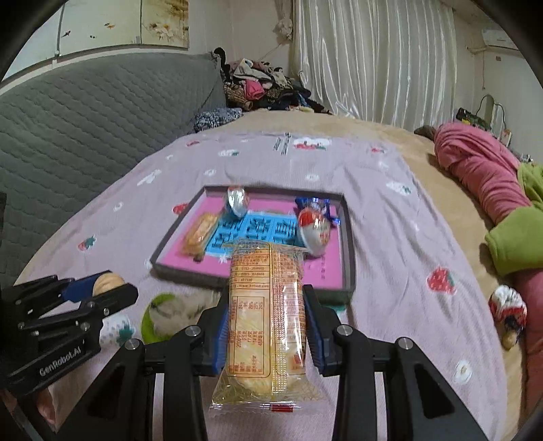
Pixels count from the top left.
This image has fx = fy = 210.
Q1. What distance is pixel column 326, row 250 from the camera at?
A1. Pixel column 326, row 250 sits 12.8 inches from the camera.

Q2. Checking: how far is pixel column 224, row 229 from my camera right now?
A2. Looking through the camera, pixel column 224, row 229 is about 14.8 inches away.

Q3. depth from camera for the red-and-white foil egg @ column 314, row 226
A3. The red-and-white foil egg @ column 314, row 226 appears at a camera distance of 11.8 inches.

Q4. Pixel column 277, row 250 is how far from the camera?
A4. The camera's distance to pixel column 277, row 250 comes out to 4.7 inches.

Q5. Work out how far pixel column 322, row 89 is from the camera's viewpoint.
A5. In this image, the depth of pixel column 322, row 89 is roughly 73.2 inches.

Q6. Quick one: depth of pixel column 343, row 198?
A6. Pixel column 343, row 198 appears at a camera distance of 15.2 inches.

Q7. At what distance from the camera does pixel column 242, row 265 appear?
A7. From the viewpoint of this photo, pixel column 242, row 265 is 4.5 inches away.

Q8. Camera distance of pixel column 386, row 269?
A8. From where the picture was taken, pixel column 386, row 269 is about 11.3 inches away.

